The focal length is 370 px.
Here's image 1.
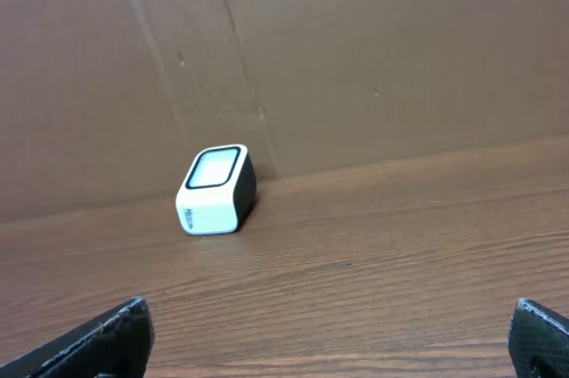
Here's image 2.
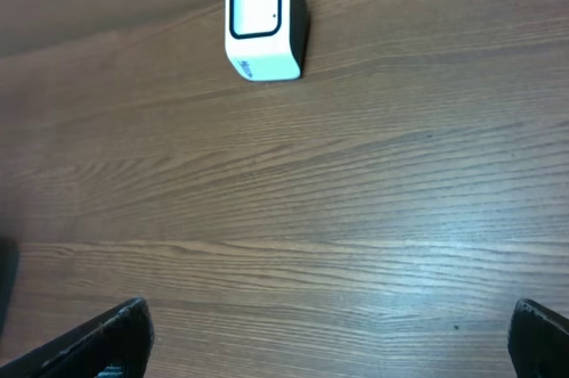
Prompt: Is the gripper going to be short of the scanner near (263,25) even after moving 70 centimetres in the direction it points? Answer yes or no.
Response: no

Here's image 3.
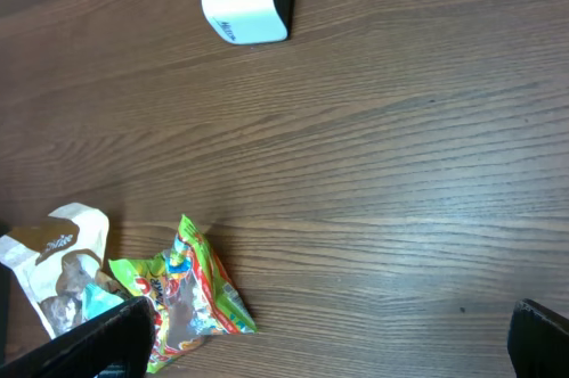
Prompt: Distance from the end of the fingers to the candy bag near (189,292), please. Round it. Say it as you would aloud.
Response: thirty-two centimetres

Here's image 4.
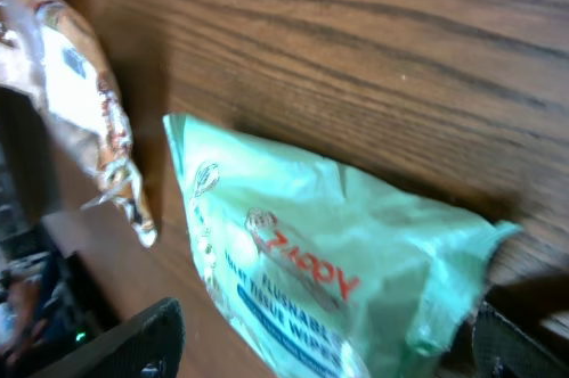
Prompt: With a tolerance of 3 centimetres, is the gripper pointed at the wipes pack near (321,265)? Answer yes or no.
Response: yes

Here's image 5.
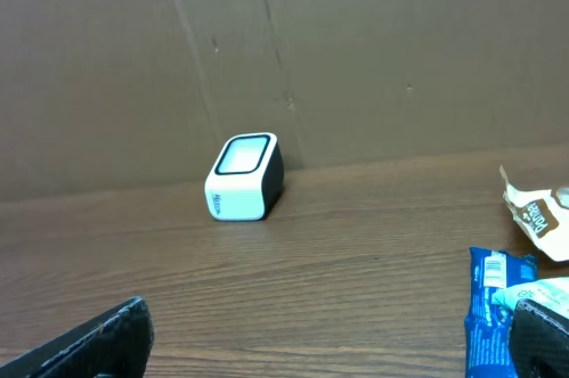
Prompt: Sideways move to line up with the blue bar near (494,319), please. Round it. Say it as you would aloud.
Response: twelve centimetres to the right

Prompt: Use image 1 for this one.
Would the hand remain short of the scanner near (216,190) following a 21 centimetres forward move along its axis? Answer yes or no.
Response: yes

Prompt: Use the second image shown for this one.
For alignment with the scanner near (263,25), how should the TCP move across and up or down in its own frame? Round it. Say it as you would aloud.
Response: eight centimetres to the left, six centimetres up

